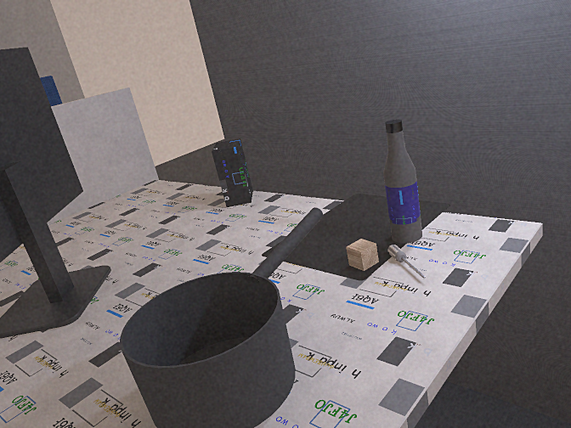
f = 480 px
> I'd like the distance from the camera to the screwdriver at <401, 257>. In centimeters, please. Round it.
84
> I'd like the distance from the camera to the pot at <210, 331>. In centimeters, please. Round it.
73
> I'd like to know which is nearer the camera: the bottle at <401, 188> or point <528, 342>.
bottle at <401, 188>
> Give me the depth of point <527, 164>. In centimeters, please. Round it.
120
> How far away does point <105, 273> sit from the point where this was shot, in centimeters? Round it.
105
> Could you estimate how far point <536, 70> is from the camera, in centimeters? Round it.
110
